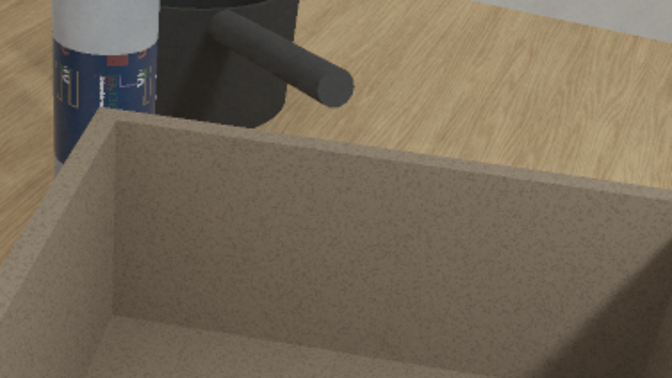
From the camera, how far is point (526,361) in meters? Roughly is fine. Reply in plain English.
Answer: It's roughly 0.59 m from the lens.
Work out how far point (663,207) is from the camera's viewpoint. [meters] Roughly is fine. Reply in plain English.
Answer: Estimated at 0.55 m.
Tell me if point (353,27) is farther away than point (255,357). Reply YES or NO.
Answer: YES
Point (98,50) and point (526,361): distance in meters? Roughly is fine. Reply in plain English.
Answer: Roughly 0.28 m.
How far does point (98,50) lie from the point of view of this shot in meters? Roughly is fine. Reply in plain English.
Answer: 0.62 m or so.
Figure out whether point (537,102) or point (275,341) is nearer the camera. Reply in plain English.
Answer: Point (275,341) sits closer.
